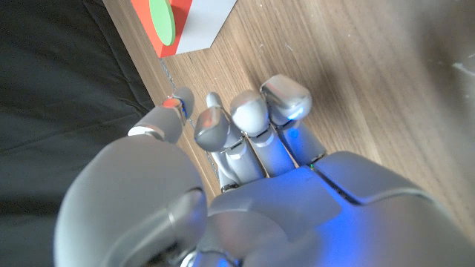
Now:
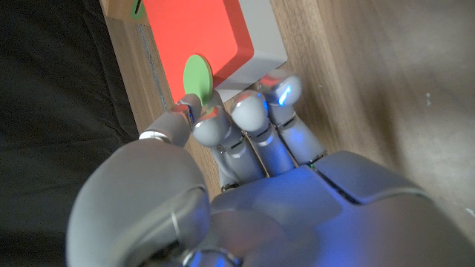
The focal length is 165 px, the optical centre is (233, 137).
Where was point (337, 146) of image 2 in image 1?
[313, 51]
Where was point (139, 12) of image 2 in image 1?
out of view
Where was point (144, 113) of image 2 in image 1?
[155, 87]
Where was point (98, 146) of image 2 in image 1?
[123, 123]
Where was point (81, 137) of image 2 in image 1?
[108, 117]
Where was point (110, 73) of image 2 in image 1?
[119, 55]
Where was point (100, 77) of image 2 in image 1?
[111, 60]
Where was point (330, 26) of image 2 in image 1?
out of view
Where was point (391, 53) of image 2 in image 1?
out of view
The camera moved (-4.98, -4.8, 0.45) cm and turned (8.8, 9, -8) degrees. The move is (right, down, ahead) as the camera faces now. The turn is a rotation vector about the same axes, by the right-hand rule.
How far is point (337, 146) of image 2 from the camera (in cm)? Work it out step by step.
Match in image 1: (313, 51)
Lens distortion: small, but non-square pixels can throw off triangulation
Estimated depth ≈ 17.0 cm
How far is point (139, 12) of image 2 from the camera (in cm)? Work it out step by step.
Match in image 1: out of view, so can't triangulate
Estimated depth ≈ 32.7 cm
